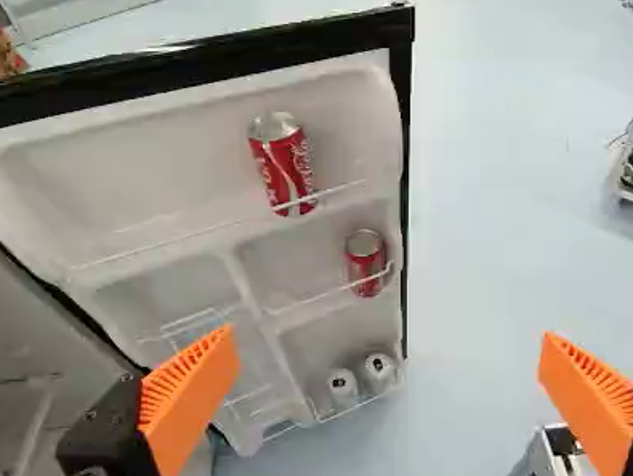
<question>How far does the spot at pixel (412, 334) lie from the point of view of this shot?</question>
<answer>98.1 cm</answer>
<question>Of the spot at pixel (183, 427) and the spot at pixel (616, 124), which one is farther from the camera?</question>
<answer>The spot at pixel (616, 124)</answer>
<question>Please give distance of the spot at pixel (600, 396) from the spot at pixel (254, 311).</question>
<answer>49.2 cm</answer>
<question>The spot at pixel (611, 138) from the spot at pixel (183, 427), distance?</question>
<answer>191.2 cm</answer>
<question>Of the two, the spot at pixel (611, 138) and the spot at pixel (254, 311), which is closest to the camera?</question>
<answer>The spot at pixel (254, 311)</answer>
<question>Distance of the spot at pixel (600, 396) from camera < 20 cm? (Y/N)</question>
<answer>Y</answer>
